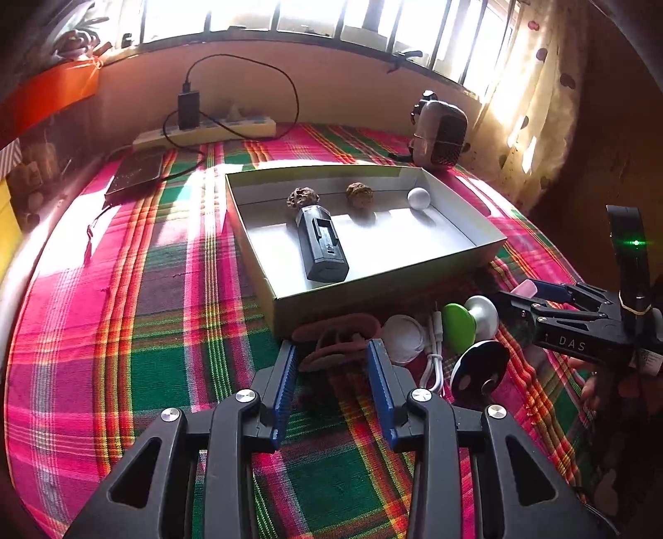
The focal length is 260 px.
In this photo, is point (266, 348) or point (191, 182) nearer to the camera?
point (266, 348)

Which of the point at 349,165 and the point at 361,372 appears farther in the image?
the point at 349,165

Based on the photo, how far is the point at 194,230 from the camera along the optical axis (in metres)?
0.192

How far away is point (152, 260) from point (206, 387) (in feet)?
0.372

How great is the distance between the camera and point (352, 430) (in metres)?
0.113

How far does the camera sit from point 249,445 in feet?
0.207

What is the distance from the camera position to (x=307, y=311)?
0.132 m

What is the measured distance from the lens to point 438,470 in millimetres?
46

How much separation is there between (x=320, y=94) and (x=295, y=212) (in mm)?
439

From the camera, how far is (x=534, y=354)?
165 millimetres

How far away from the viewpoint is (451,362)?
0.150 meters

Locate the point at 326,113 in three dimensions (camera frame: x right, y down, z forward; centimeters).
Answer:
(-1.2, -38.8, 50.0)

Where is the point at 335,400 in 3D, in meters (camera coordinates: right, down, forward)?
(0.002, 0.062, 0.124)

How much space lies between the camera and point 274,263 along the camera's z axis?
179mm

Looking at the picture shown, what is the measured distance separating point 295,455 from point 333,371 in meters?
0.051

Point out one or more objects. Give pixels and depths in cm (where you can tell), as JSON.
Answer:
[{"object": "black disc", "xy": [481, 371], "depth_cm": 12.6}, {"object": "green-and-white knob", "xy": [468, 321], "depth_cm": 13.9}, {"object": "white cable", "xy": [433, 357]}, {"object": "pink clip", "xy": [336, 336], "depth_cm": 13.5}, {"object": "power strip", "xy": [207, 129], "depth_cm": 32.9}, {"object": "white ball", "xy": [419, 197], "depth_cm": 26.5}]

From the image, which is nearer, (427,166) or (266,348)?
(266,348)

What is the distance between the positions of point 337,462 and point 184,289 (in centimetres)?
14.0
